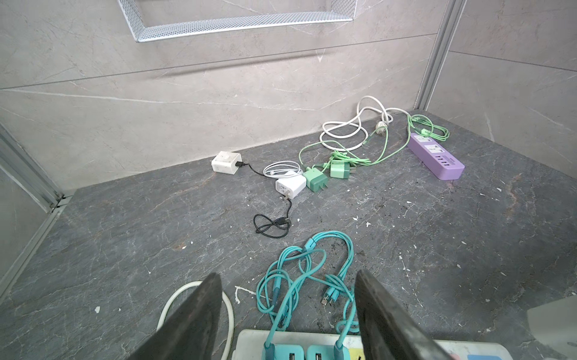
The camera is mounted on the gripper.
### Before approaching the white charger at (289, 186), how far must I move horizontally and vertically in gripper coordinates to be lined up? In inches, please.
right by 0.3, down by 5.2

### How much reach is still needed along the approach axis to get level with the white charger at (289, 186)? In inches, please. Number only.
12.2

